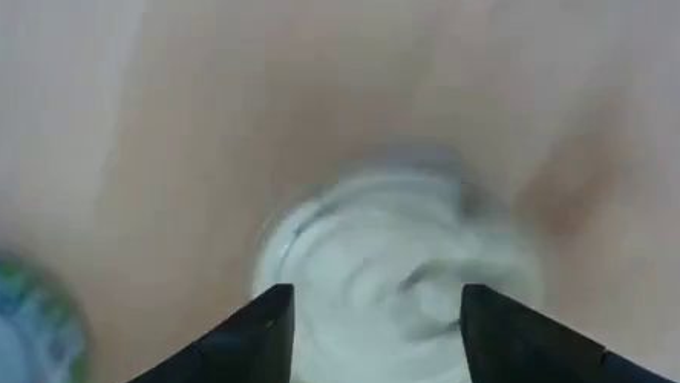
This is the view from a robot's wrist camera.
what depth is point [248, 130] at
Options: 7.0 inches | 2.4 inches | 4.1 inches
7.0 inches
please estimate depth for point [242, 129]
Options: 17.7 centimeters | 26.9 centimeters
17.7 centimeters
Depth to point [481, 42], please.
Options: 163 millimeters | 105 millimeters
163 millimeters
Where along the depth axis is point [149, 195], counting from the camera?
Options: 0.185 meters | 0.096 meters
0.185 meters
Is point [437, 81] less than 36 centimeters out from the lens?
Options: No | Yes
Yes
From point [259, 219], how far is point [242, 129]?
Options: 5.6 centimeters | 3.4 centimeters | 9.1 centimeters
3.4 centimeters
